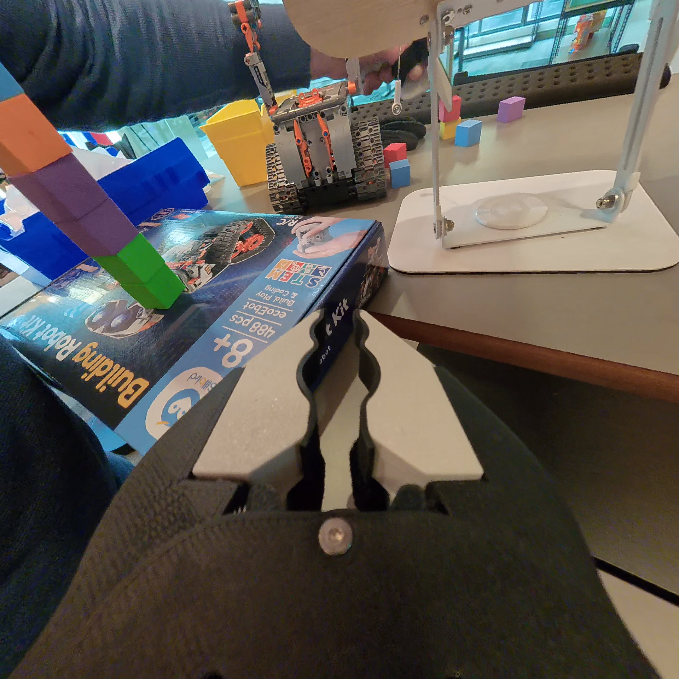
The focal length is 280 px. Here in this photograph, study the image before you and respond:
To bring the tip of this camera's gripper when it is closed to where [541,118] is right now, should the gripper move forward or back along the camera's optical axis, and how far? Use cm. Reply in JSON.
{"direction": "forward", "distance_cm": 27.8}

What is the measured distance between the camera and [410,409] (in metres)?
0.079

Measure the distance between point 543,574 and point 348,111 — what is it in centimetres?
40.5

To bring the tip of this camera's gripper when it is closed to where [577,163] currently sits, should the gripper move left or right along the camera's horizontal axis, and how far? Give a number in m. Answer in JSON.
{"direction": "right", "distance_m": 0.274}

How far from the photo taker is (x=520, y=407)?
0.562 feet

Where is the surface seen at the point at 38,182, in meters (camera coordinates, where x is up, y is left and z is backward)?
(0.081, 0.155, -0.147)

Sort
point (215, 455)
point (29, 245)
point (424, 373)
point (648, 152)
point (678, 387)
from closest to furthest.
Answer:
point (215, 455) → point (424, 373) → point (678, 387) → point (648, 152) → point (29, 245)

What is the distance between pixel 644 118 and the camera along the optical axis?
0.677 feet

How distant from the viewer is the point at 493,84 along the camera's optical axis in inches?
19.94

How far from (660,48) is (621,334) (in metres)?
0.193

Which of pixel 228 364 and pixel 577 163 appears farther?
pixel 577 163

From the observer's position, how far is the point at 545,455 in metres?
0.153

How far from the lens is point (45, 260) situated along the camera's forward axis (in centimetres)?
35.1

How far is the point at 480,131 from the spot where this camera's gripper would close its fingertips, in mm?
445

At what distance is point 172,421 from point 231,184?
1.799ft

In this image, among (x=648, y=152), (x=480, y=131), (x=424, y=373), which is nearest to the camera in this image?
(x=424, y=373)

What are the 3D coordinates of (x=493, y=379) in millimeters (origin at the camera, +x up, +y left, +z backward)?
(-26, -101, -186)

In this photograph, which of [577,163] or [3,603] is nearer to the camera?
[3,603]

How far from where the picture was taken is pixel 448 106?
0.900 ft

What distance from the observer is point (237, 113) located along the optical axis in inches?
22.53

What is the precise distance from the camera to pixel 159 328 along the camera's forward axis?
0.207 metres

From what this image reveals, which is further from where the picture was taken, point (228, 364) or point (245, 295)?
point (245, 295)

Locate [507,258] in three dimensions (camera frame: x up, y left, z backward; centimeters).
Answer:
(7.1, -14.7, -25.0)

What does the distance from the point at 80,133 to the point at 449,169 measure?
554.0cm

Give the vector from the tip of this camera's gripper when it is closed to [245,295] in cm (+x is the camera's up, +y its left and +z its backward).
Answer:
(1.8, 7.0, -5.7)

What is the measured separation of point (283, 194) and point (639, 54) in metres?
0.584

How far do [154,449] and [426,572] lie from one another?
6.3 centimetres
